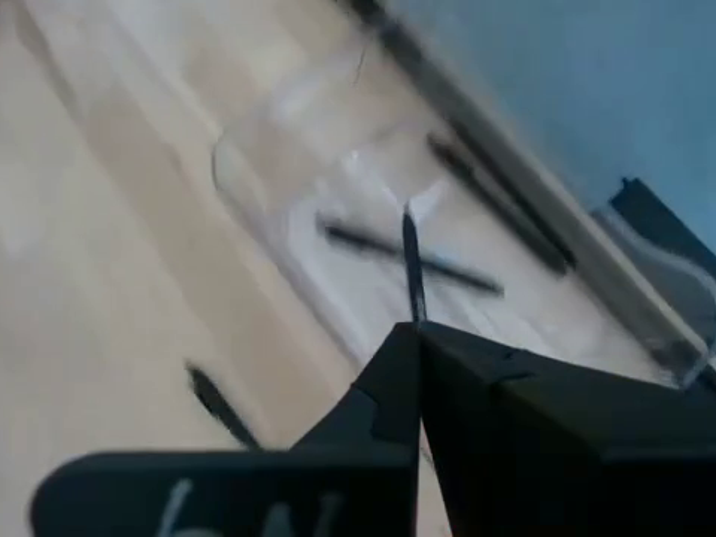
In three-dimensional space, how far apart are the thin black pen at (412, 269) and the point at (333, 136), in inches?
The distance is about 5.0 in.
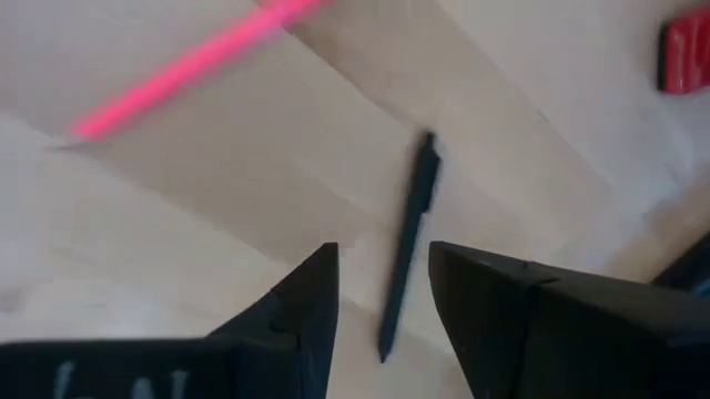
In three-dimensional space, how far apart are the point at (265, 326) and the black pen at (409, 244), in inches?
The distance is about 5.9 in.
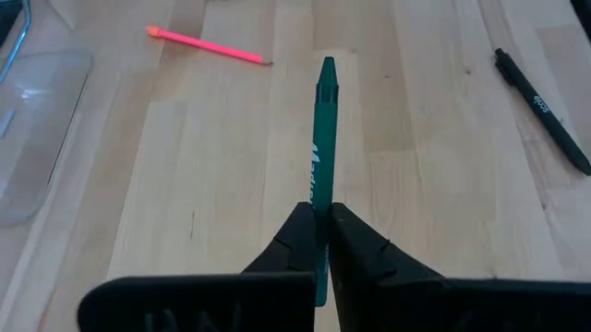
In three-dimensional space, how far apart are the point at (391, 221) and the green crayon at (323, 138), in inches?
The distance is about 7.1 in.
